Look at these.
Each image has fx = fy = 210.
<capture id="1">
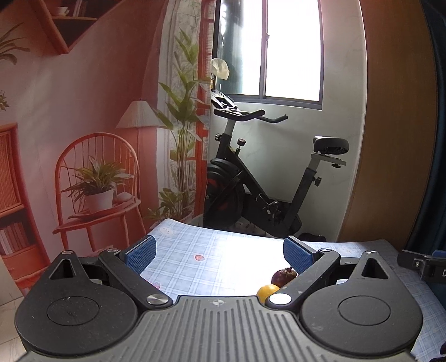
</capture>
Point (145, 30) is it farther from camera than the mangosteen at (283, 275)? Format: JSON {"value": true}
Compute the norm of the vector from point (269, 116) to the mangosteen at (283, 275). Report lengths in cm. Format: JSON {"value_cm": 129.5}
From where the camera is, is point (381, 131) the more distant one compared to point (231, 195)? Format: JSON {"value": false}
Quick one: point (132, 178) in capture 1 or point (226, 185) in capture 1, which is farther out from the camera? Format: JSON {"value": "point (226, 185) in capture 1"}
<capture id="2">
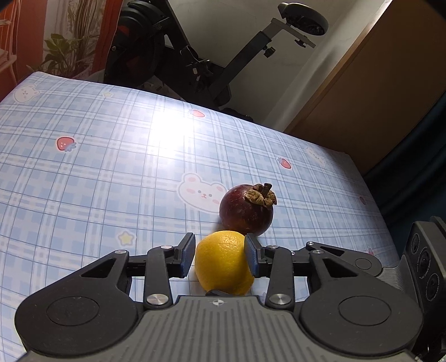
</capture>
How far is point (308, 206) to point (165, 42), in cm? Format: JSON {"value_cm": 92.3}
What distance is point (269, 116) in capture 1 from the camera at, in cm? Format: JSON {"value_cm": 144.9}
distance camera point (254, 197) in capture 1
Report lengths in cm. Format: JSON {"value_cm": 126.0}
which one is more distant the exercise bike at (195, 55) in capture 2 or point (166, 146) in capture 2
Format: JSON {"value": "exercise bike at (195, 55) in capture 2"}
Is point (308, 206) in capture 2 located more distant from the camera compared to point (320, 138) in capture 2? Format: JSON {"value": false}
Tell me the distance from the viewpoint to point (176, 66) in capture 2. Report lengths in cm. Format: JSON {"value_cm": 80.7}
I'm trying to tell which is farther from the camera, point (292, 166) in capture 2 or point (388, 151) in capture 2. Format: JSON {"value": "point (388, 151) in capture 2"}
